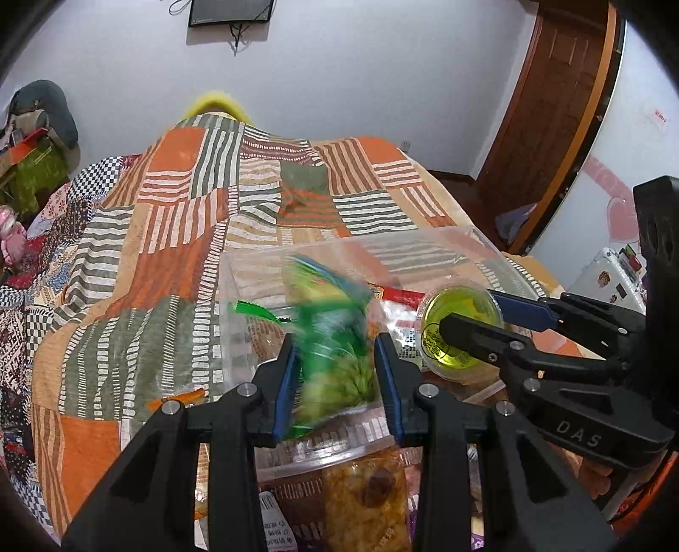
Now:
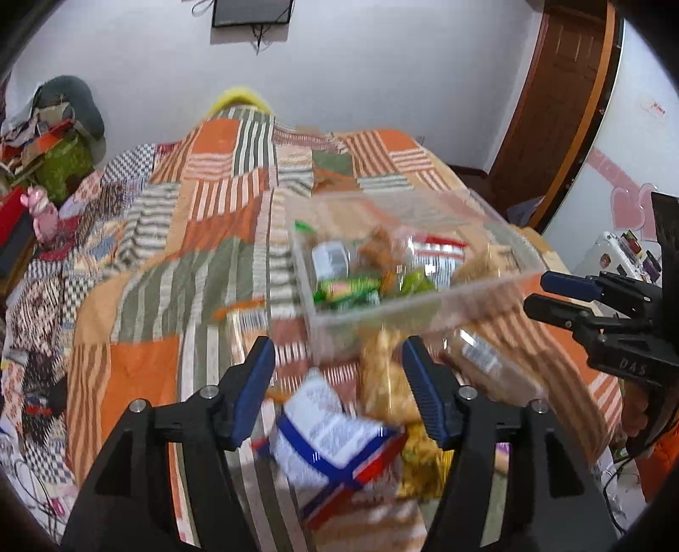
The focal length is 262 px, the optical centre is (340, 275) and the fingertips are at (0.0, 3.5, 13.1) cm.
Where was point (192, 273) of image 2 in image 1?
[126, 340]
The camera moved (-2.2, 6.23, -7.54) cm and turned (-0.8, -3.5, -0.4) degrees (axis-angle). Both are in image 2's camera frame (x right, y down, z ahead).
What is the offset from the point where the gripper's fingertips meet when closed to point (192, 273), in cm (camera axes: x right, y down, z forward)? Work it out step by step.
Same point in image 1: (126, 340)
Lens distortion: too large to triangulate
Depth ≈ 27.1 cm
Right of the camera ≈ -17.4 cm
Down from the camera ≈ -0.2 cm
From the fingertips = (right, down, depth) − fingertips = (-17.4, -0.2, 27.1) − (0.0, 3.5, 13.1) = (-17.4, -3.7, 14.0) cm
Between the fingers? no
